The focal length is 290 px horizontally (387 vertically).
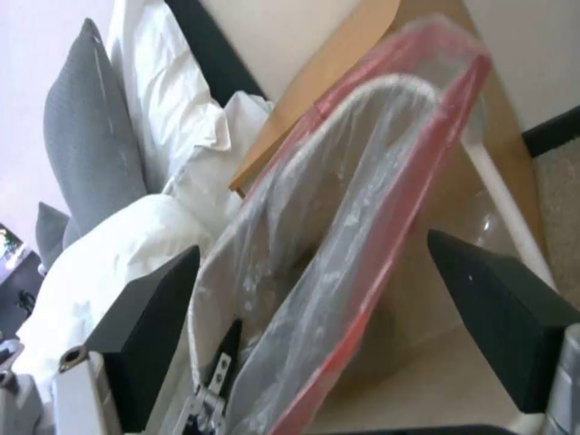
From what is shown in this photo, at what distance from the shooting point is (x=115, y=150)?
656mm

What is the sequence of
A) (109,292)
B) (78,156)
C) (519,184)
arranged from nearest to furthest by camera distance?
1. (109,292)
2. (519,184)
3. (78,156)

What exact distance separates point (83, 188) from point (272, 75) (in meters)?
0.507

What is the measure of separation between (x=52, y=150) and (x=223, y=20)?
0.482m

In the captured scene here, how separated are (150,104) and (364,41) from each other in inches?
21.76

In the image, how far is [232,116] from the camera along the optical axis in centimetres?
75.4

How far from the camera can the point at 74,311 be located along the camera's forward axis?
15.96 inches

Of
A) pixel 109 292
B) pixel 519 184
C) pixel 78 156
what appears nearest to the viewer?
pixel 109 292

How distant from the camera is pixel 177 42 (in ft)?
2.359

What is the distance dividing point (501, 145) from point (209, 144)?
572 millimetres

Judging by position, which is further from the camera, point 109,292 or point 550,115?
point 550,115

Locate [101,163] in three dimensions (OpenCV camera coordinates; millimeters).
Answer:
(-417, -91, 641)

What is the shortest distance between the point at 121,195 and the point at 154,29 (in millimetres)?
317

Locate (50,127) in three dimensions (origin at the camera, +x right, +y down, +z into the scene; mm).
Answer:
(-569, -161, 687)

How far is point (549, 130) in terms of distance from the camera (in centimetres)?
60.5

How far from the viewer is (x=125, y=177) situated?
2.133 ft

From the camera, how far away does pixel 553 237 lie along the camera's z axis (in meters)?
0.530

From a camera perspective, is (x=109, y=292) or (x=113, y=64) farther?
(x=113, y=64)

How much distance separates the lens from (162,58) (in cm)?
71.0

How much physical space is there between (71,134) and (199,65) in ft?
1.063

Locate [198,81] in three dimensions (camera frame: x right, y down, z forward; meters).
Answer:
(-0.232, -0.259, 0.734)

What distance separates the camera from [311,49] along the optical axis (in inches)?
28.31

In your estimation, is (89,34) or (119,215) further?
(89,34)
